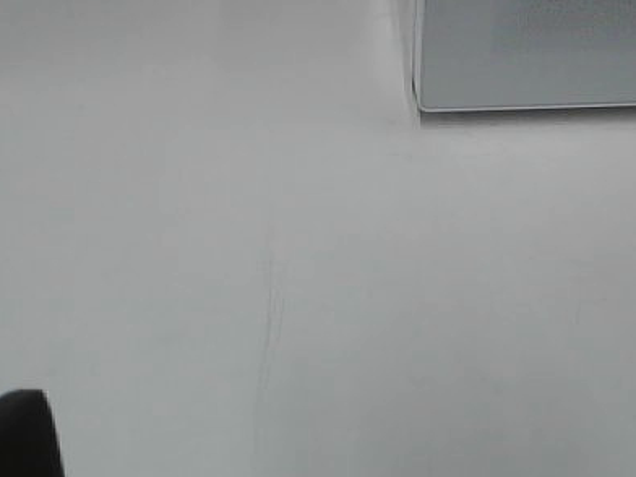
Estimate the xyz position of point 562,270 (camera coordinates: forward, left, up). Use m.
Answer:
(0.456, -0.142, -0.018)

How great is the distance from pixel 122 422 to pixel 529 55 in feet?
1.069

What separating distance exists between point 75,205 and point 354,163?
0.179m

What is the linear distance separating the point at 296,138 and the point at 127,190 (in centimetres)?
11.5

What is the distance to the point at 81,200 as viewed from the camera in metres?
0.524

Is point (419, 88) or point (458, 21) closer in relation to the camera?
point (458, 21)

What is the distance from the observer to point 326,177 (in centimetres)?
52.1

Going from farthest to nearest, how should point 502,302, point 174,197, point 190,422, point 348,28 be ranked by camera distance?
point 348,28, point 174,197, point 502,302, point 190,422

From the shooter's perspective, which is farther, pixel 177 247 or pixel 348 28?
pixel 348 28

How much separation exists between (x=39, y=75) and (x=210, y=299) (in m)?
0.262

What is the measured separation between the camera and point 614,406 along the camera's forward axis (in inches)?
15.60

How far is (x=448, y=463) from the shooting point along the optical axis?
1.261 ft

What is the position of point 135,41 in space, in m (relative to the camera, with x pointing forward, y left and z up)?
(0.637, 0.140, 0.153)

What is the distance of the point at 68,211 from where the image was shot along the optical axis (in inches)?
20.41

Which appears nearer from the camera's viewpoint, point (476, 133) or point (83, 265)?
point (83, 265)

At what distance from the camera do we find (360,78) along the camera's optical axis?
0.587 metres

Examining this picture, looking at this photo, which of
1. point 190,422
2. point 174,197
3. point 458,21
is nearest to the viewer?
point 190,422

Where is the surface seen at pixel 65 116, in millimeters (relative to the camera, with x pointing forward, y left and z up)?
(583, 176, 86)

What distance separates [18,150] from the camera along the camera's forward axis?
0.561 metres

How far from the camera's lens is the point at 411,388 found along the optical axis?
0.413 metres

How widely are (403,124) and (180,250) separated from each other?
17.6 centimetres

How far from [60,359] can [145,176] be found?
0.142m

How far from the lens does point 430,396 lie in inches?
16.11
